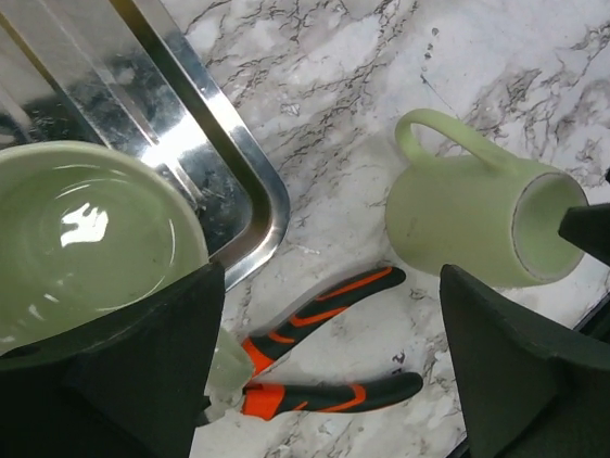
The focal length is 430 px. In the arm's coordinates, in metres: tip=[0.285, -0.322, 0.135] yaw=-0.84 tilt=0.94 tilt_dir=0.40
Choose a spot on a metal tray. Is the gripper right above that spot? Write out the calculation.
Metal tray: pixel (100, 67)
Going straight down, the gripper lands at: (263, 251)
Error right in the image ~ -0.084 m
Error up in the image ~ 0.097 m
Image right, in the arm's axes = (cos(yaw), sin(yaw)) = (cos(-0.84), sin(-0.84)) = (0.667, -0.745)
Image up, in the arm's axes = (-sin(yaw), cos(yaw)) = (0.745, 0.667)
Move = error right * image right + error up * image up = -0.084 * (0.667, -0.745) + 0.097 * (0.745, 0.667) = (0.016, 0.127) m
Goal = tip + move = (0.285, -0.322) + (0.016, 0.127) = (0.301, -0.195) m
Length of the move = sqrt(0.016**2 + 0.127**2) = 0.128 m
Lined up (within 0.02 m)? 0.128 >= 0.02, so no
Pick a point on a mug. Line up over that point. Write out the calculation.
Mug: pixel (481, 212)
Going straight down, the gripper lands at: (263, 251)
Error right in the image ~ 0.093 m
Error up in the image ~ 0.023 m
Image right, in the arm's axes = (cos(yaw), sin(yaw)) = (cos(-0.84), sin(-0.84)) = (0.667, -0.745)
Image up, in the arm's axes = (-sin(yaw), cos(yaw)) = (0.745, 0.667)
Move = error right * image right + error up * image up = 0.093 * (0.667, -0.745) + 0.023 * (0.745, 0.667) = (0.079, -0.054) m
Goal = tip + move = (0.285, -0.322) + (0.079, -0.054) = (0.364, -0.376) m
Length of the move = sqrt(0.079**2 + (-0.054)**2) = 0.096 m
Already lined up (within 0.02 m)? 0.096 >= 0.02, so no
